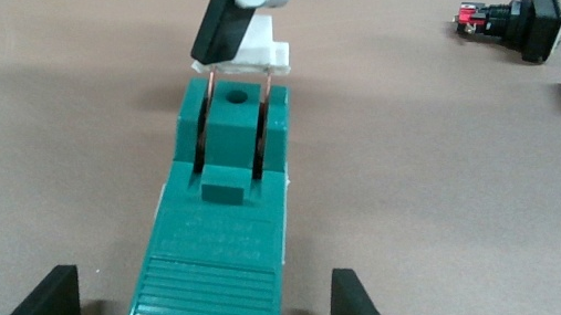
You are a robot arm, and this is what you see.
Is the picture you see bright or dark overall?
Bright

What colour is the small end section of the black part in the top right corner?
The small end section of that part is red.

which direction should the robot hand go, and how much, to face the load switch at 224,238 straight on
In cm, please. Format: JSON Count right and up as positive.
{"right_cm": 0.8, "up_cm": 3.1}

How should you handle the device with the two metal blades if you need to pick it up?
Grip it firmly by the sides of its plastic base and avoid pressing on or bending the metal blades.

Report the depth value at the load switch at 224,238. In cm, please. Format: JSON
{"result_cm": 13.5}

